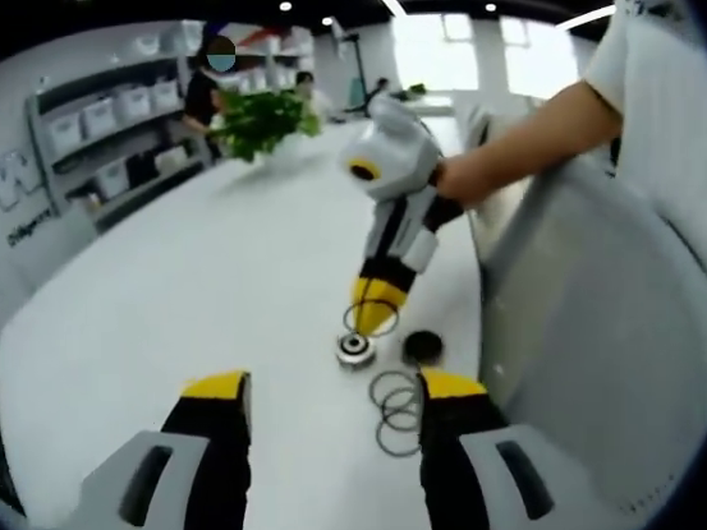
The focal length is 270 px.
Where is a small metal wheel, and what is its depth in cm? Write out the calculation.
Pixel: (353, 349)
Edge pixels: (336, 351), (375, 351)
Size in pixels = 375 - 336 = 39 px
Real size ≈ 3.8 cm
Distance from the camera = focal length × real size / size in pixels = 270 × 3.8 / 39 = 26.3 cm
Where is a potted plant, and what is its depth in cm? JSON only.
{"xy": [257, 119], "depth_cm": 75.6}
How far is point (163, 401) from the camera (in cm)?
23.6
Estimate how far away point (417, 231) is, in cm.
20.2
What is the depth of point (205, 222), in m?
0.66
